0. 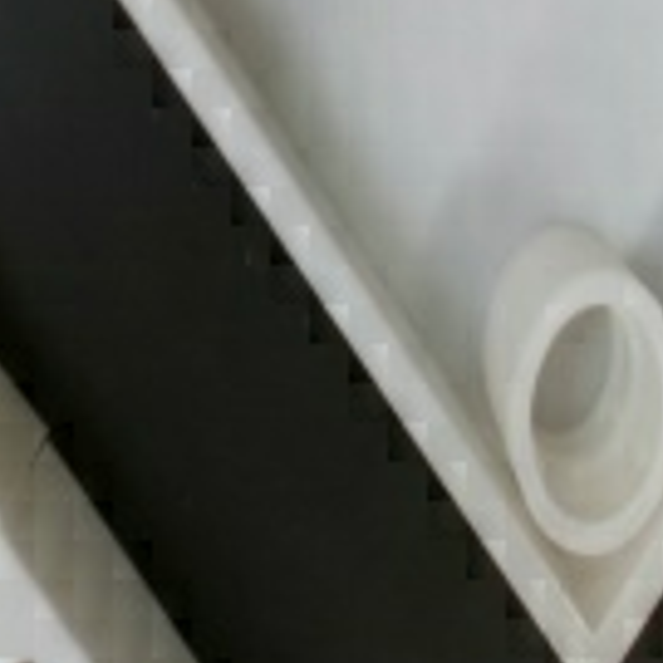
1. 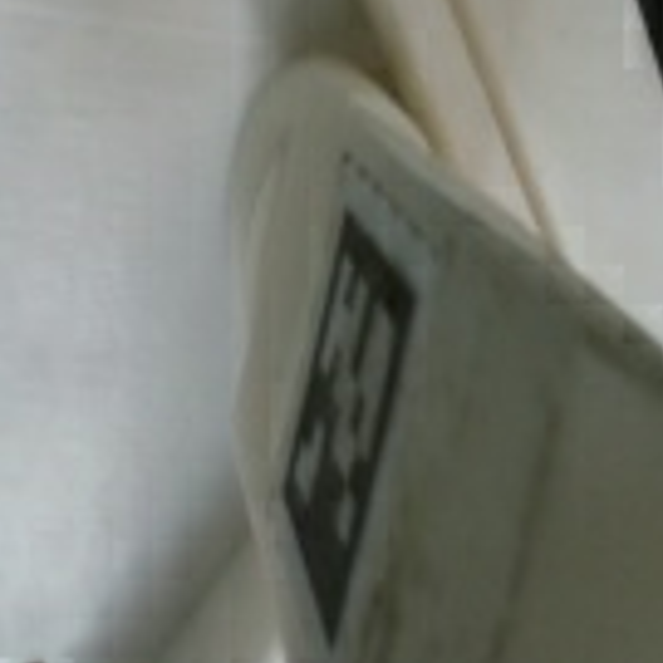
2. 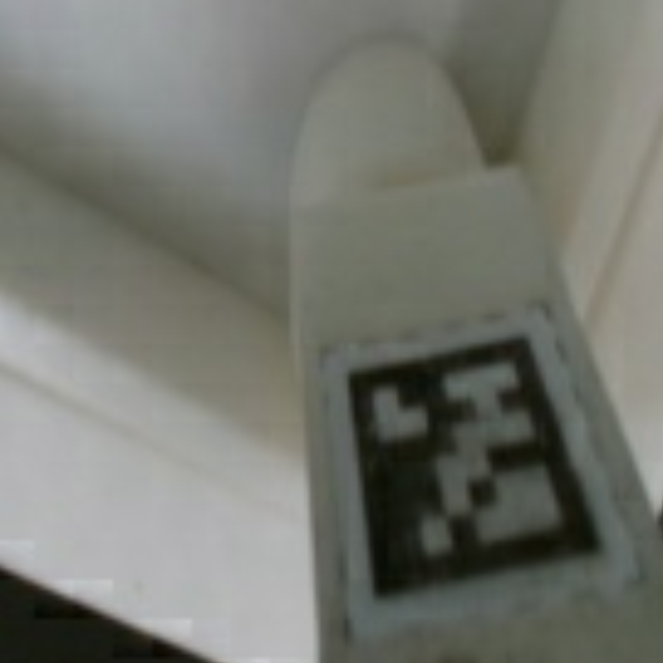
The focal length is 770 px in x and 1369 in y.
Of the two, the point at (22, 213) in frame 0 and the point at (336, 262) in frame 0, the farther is the point at (22, 213) in frame 0.
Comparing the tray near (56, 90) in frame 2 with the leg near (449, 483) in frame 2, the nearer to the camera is the leg.
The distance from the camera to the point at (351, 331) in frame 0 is 148 mm.
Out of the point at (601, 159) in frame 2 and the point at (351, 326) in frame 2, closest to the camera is the point at (351, 326) in frame 2.
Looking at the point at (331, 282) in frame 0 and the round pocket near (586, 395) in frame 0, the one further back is the round pocket near (586, 395) in frame 0.
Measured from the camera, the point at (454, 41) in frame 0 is 167 mm away.
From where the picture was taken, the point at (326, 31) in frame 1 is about 139 mm away.
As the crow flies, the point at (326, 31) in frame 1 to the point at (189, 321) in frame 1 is 39 mm.
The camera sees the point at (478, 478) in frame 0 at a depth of 152 mm.
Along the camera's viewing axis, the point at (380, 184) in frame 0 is 171 mm out.
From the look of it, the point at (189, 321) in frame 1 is 142 mm from the camera.
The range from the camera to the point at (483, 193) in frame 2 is 103 mm.
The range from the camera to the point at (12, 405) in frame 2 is 116 mm.
